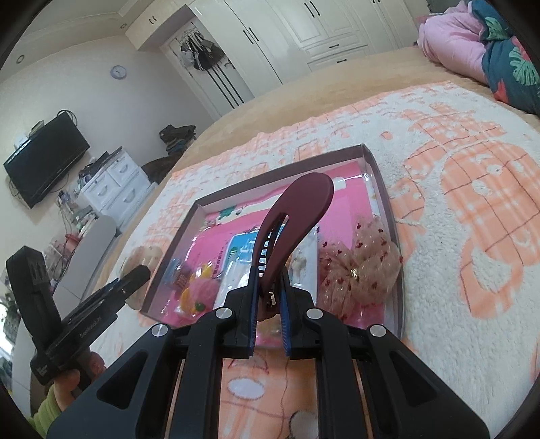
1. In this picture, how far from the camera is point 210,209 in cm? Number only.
37.3
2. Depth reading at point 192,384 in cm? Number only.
4.1
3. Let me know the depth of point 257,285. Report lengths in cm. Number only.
9.9
